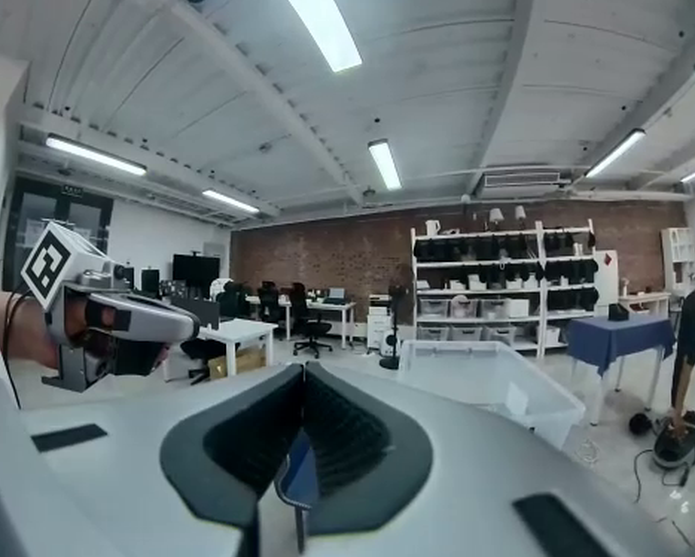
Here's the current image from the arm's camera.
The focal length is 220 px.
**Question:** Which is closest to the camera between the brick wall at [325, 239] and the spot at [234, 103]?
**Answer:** the spot at [234, 103]

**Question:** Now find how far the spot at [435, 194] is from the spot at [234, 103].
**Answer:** about 12.1ft

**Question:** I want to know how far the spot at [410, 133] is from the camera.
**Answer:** about 7.7ft

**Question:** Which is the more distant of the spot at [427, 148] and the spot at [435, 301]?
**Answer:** the spot at [435, 301]

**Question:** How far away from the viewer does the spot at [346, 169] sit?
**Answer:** about 10.7ft

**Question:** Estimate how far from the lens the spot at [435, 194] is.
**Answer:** about 13.2ft

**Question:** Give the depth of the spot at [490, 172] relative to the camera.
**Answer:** about 9.9ft

